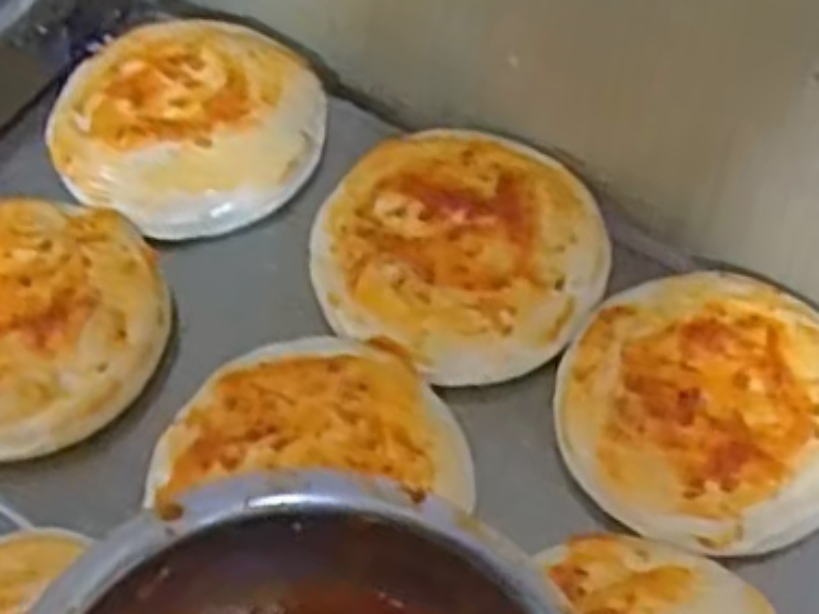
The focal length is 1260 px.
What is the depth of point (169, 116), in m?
0.690
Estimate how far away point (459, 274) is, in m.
0.652
